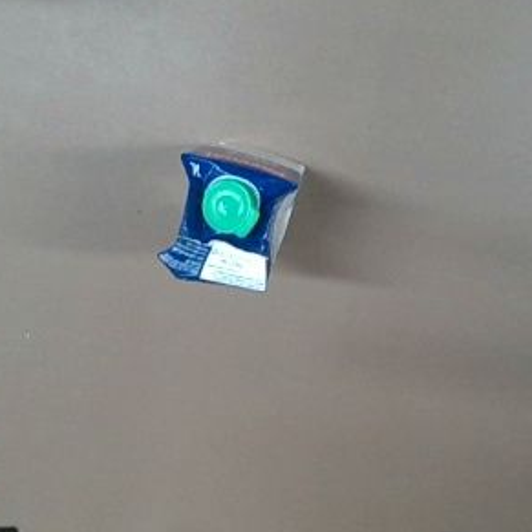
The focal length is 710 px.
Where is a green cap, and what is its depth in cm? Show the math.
Position in the image: (229, 196)
Opposite edges: (231, 176), (231, 233)
Size in the image = 233 - 176 = 57 px
True size ≈ 3.2 cm
Depth = focal length * true size / size in the image = 710 * 3.2 / 57 = 39.9 cm
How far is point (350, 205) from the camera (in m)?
0.605
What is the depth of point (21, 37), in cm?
58.3
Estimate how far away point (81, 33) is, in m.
0.581
